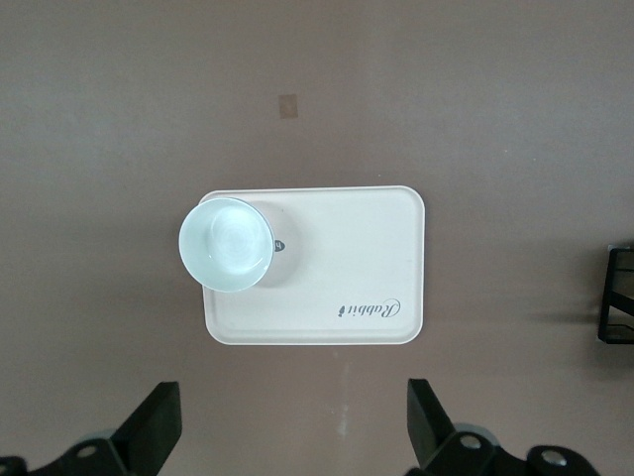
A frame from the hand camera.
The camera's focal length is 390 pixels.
From the camera, how far is point <545, 418>? A rough figure will do.
Answer: 555 millimetres
quick q: point <403, 368> under 980 millimetres from the cam? Yes or no?
Answer: Yes
Say whether point <174, 59> is located less than 200 millimetres from the camera that shot this. Yes or no?
Answer: No
Let me know whether point <202, 179> is farther from the camera than 1000 millimetres. Yes or no?
Answer: No
Report the depth value at point <596, 387>. A rough figure will do.
Answer: 542 millimetres
